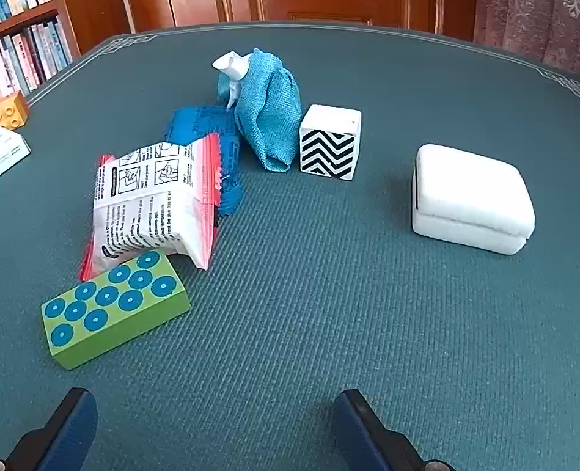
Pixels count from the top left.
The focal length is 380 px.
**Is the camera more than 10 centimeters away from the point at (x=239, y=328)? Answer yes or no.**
Yes

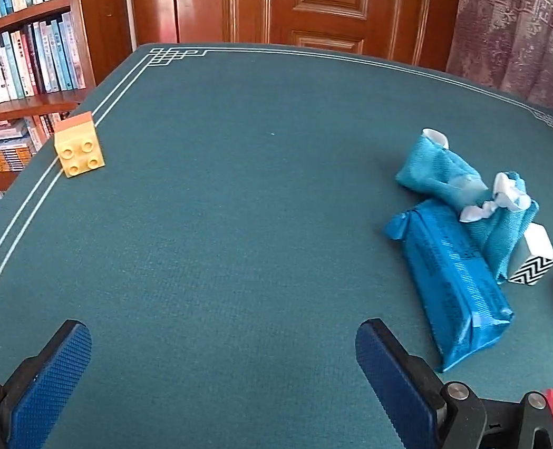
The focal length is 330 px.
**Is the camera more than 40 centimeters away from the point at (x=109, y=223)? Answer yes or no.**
No

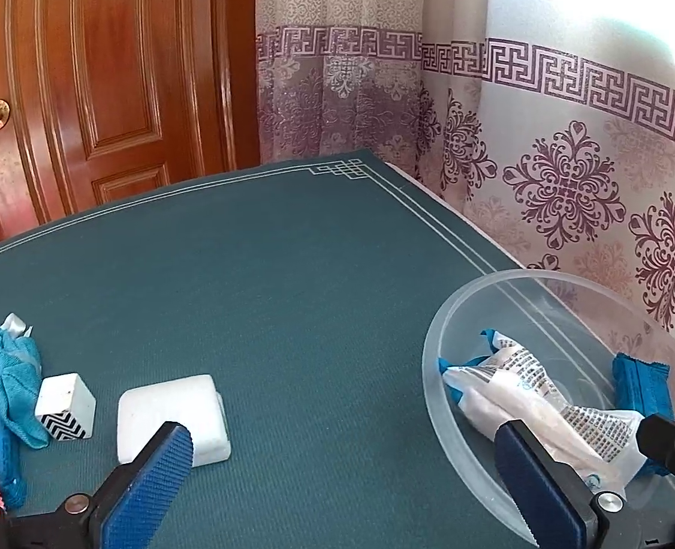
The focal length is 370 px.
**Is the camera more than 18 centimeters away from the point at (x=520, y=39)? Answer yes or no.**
Yes

